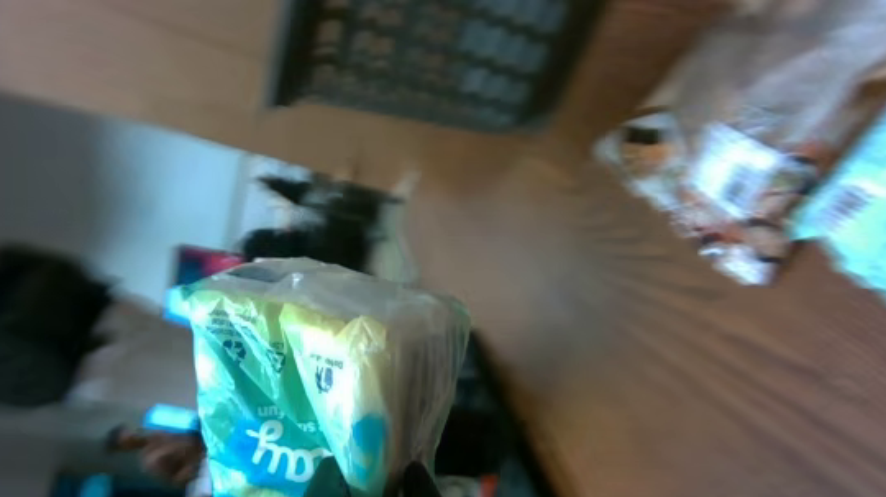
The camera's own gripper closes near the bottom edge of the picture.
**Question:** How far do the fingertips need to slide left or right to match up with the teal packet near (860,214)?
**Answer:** Right: 8.3 in.

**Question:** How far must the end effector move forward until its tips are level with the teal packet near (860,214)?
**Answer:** About 6.3 in.

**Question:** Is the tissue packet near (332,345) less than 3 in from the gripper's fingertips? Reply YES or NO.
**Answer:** YES.

